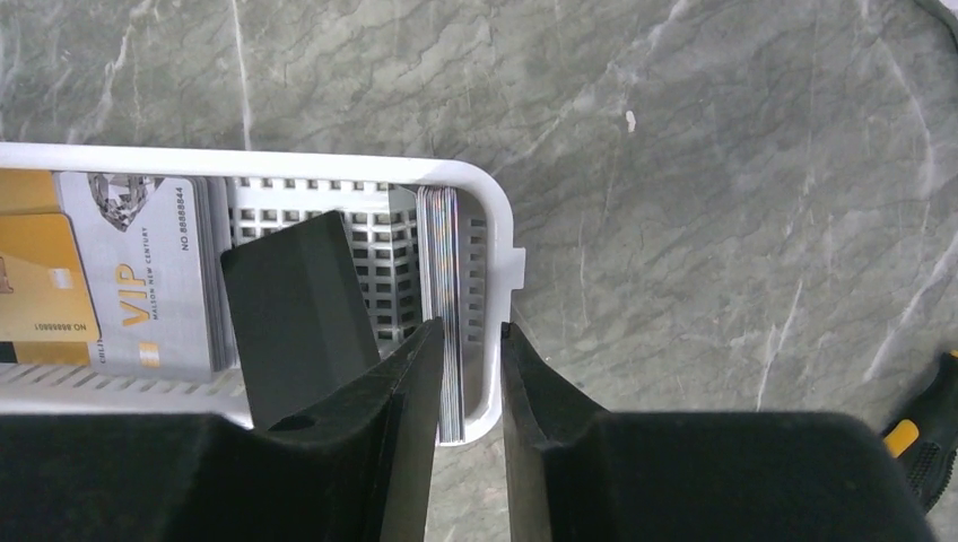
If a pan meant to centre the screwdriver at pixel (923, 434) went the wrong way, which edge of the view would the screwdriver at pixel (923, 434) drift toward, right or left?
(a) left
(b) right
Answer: (b)
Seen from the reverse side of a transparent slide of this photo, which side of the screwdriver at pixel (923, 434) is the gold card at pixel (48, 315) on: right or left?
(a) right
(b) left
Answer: (a)
